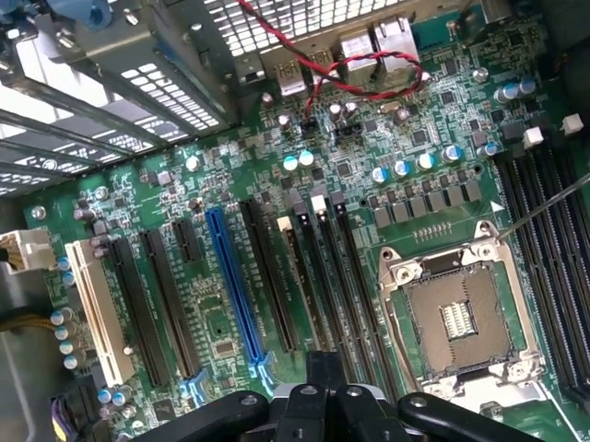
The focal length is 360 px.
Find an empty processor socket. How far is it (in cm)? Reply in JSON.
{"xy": [457, 318], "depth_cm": 20.7}
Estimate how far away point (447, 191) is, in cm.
19.9
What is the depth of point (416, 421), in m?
0.087
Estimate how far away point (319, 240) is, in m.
0.210
